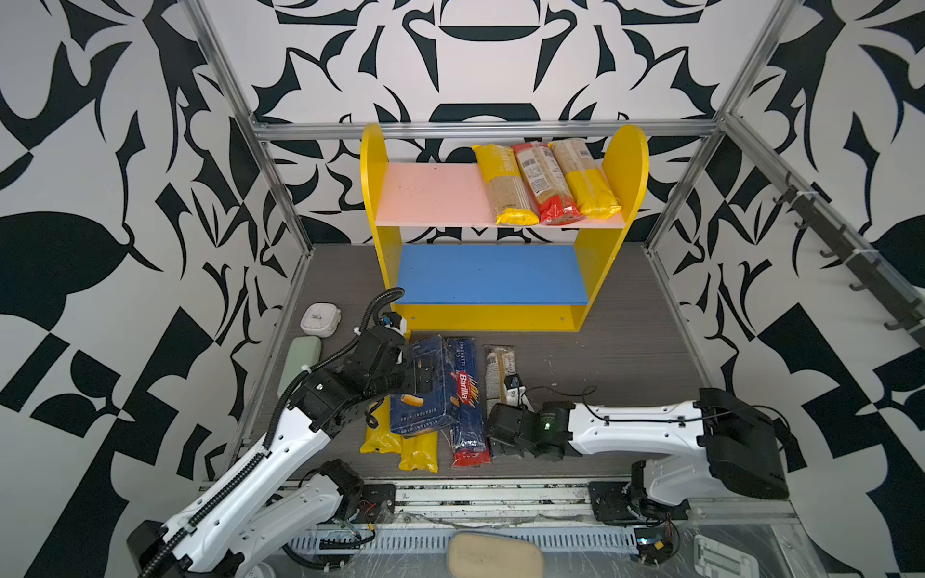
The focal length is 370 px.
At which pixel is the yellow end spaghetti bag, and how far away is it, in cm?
(594, 193), 71.9 cm
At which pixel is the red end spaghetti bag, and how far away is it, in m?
(548, 184), 0.729 m
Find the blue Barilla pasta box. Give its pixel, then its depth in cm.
(426, 413), 77.0 cm
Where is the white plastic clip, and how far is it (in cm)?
(712, 558), 67.7 cm
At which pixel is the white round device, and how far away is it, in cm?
(319, 319), 100.1 cm
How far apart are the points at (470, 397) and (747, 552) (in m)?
0.597
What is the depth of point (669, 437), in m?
0.462
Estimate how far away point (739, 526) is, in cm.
73.1
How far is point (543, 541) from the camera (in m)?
0.712
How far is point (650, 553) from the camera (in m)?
0.712
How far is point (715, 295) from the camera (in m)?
0.970
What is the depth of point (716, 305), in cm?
96.2
